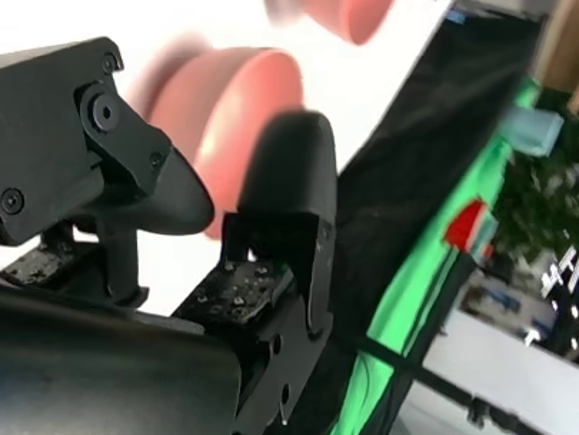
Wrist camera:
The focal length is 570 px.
Input: Farther one, the spot at x=127, y=83 or the spot at x=369, y=255?
Output: the spot at x=369, y=255
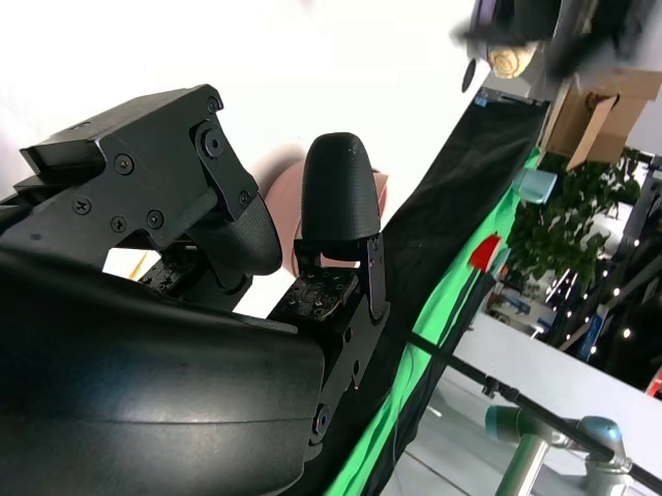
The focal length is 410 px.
Input: Farther one, the spot at x=570, y=303 or the spot at x=152, y=38?
Output: the spot at x=570, y=303
